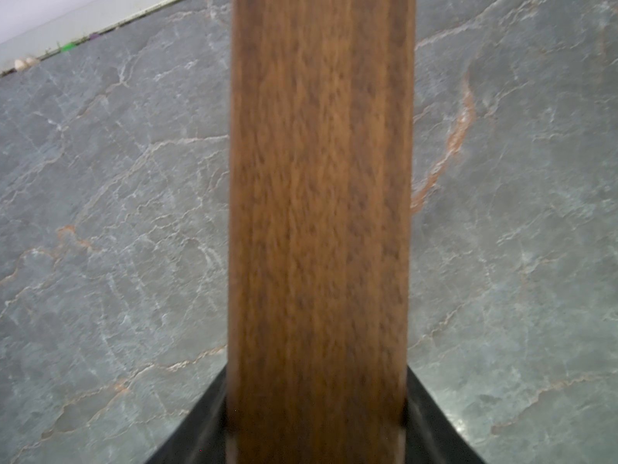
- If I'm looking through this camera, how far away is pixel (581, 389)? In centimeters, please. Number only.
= 13.3
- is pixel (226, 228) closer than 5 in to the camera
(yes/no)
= No
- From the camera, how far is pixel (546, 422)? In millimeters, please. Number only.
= 136
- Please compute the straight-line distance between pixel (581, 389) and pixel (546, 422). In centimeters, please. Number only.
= 2.4
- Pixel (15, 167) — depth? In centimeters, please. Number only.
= 17.3
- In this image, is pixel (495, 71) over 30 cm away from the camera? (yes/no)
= No
